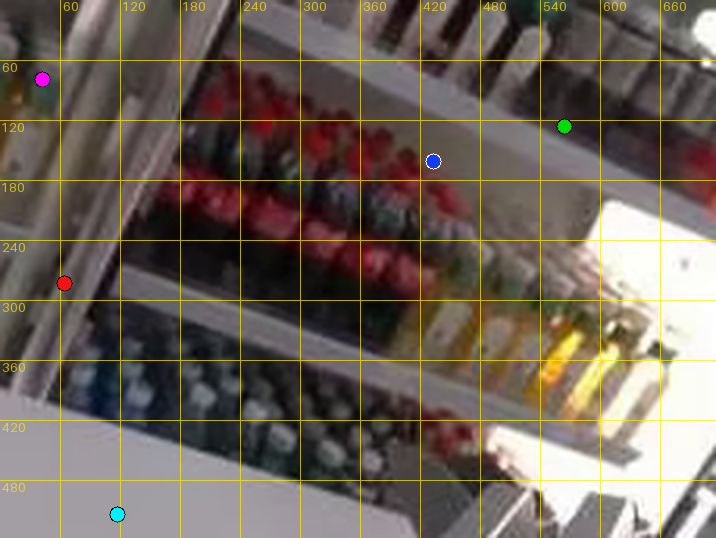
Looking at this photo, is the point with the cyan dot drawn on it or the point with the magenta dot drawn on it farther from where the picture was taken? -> The point with the magenta dot drawn on it, by depth.
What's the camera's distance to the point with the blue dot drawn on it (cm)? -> It's 177.0cm away.
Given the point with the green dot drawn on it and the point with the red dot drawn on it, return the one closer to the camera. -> The point with the red dot drawn on it is in front.
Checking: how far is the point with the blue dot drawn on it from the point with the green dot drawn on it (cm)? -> The distance is about 33.7cm.
